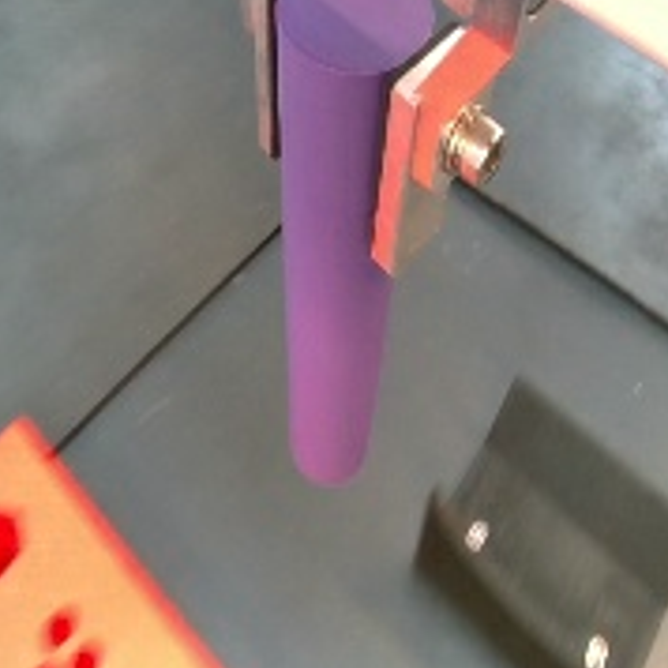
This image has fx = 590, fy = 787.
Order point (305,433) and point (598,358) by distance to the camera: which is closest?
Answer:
Point (305,433) and point (598,358) differ in depth, and the closer of them is point (305,433).
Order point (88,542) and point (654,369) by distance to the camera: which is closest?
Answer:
Point (88,542) and point (654,369) differ in depth, and the closer of them is point (88,542).
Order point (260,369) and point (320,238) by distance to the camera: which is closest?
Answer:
Point (260,369) and point (320,238) differ in depth, and the closer of them is point (320,238).
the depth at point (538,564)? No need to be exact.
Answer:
Point (538,564) lies at roughly 354 millimeters from the camera.
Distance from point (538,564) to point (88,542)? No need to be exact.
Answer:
Point (88,542) and point (538,564) are 256 millimeters apart.
